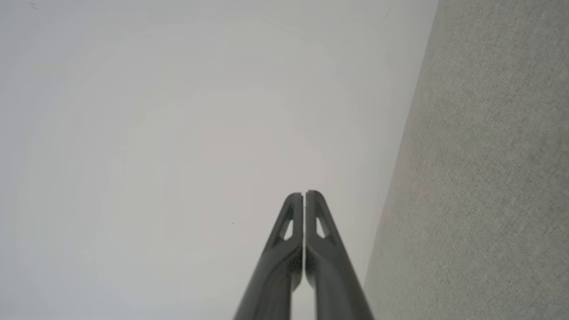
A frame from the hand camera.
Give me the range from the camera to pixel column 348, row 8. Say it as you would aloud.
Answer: forty-six centimetres
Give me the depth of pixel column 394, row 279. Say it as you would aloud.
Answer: forty-two centimetres
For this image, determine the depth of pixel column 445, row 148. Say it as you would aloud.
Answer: twenty-seven centimetres
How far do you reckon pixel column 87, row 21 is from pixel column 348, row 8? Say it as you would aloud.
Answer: forty-two centimetres
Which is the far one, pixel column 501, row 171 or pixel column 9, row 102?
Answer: pixel column 9, row 102
